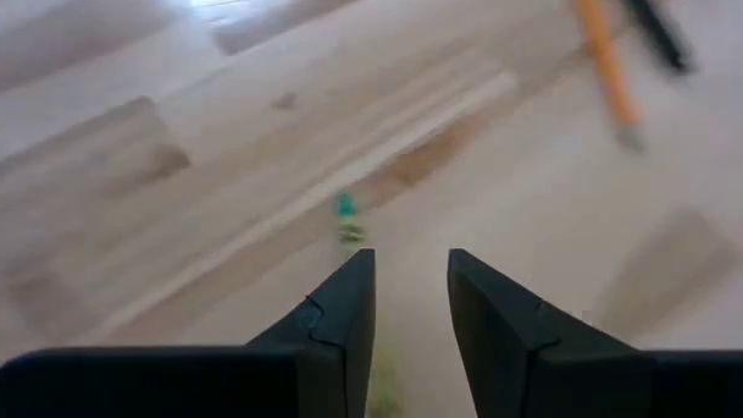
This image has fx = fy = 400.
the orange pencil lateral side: right
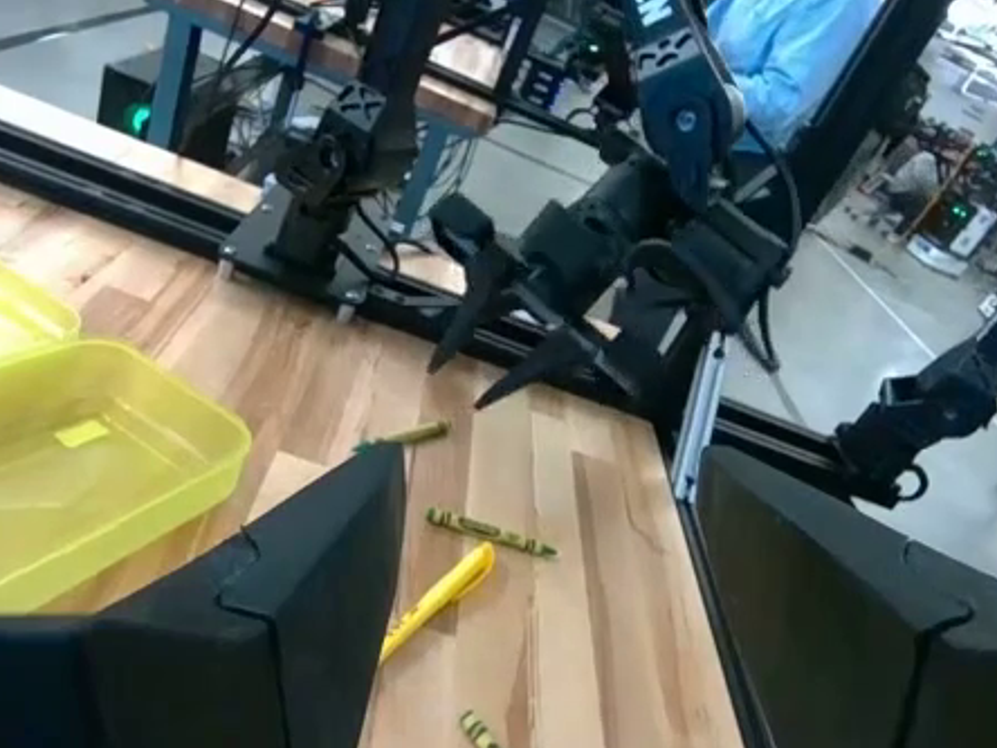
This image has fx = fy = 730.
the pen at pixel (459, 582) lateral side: left
